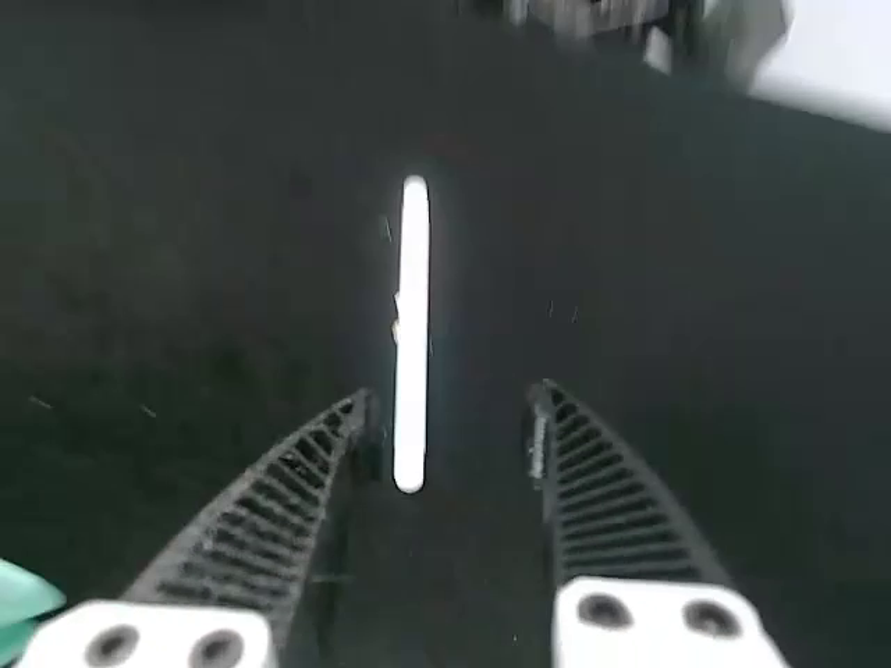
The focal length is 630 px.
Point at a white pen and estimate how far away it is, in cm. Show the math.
Pixel: (412, 334)
Edge pixels: (393, 334), (427, 334)
Size in the image = 427 - 393 = 34 px
Physical size ≈ 1.6 cm
Depth = focal length · physical size / size in the image = 630 · 1.6 / 34 = 29.6 cm
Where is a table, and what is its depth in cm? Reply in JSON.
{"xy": [723, 252], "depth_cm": 33.1}
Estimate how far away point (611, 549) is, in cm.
8.9
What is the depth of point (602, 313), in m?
0.304
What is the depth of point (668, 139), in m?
0.355
